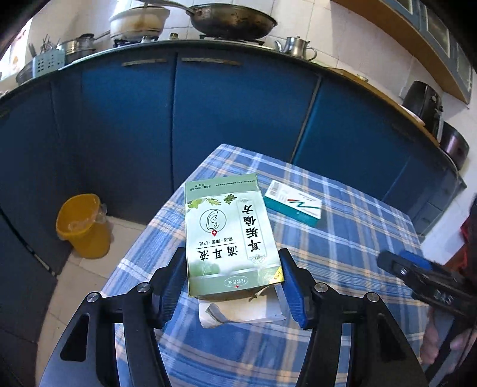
- If air were blown at the bin seen at column 82, row 223 from the outside inward toward the photo's middle, which way would the bin seen at column 82, row 223 be pushed, right or left?
- Right
- If the photo were rotated 360 degrees, which side would the bin seen at column 82, row 223 end up on, left or right?
- Left
